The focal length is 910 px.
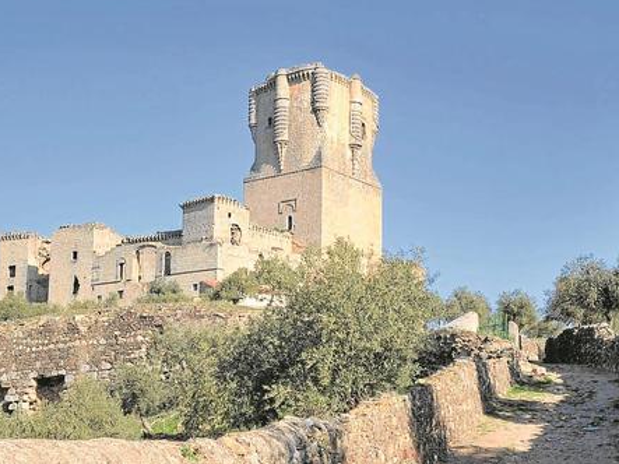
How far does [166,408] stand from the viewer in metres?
25.5

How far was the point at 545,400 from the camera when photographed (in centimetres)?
2141

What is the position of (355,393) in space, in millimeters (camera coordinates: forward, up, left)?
(15482, -2749, -786)

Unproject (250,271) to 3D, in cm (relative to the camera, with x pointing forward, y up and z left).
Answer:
(7289, -319, 469)

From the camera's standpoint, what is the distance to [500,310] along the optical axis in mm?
61217

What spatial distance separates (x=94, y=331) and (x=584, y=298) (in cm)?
2466

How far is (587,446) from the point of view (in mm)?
15250

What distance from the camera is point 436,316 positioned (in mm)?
19895

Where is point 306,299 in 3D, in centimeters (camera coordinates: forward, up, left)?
(1627, -121, 5)

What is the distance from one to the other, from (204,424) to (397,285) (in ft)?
14.8

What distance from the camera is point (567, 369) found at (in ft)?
97.4

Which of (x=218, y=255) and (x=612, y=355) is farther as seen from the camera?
(x=218, y=255)

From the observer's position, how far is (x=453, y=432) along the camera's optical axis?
16043mm

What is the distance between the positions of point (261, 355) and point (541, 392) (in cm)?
973

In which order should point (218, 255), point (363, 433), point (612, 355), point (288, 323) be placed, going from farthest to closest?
point (218, 255), point (612, 355), point (288, 323), point (363, 433)

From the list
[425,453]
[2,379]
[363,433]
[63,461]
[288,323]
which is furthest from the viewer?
[2,379]

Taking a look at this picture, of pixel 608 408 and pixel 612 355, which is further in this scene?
pixel 612 355

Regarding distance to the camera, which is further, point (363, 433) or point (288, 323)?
point (288, 323)

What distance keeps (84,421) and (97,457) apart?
684 inches

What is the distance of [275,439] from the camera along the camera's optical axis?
792 centimetres

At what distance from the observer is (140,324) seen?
31.0 meters

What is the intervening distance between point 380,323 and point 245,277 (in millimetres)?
52168

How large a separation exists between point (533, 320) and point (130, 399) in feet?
128
